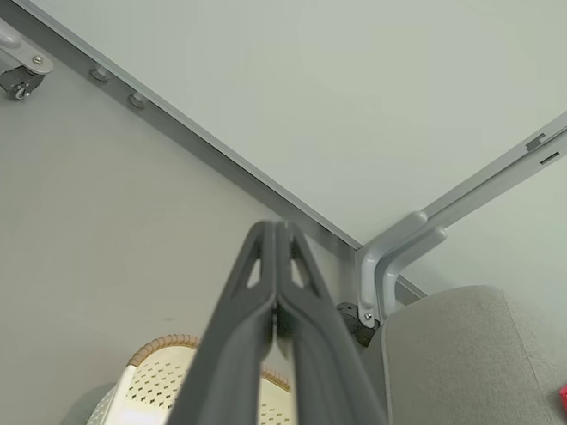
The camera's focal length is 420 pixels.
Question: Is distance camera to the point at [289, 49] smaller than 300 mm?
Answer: no

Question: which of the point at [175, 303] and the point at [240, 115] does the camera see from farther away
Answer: the point at [240, 115]

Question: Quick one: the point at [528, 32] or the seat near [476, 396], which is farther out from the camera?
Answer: the point at [528, 32]

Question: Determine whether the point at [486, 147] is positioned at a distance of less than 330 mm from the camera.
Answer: no

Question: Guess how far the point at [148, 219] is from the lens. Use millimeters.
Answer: about 703 mm

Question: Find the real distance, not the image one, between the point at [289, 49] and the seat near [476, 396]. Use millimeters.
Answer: about 592 mm

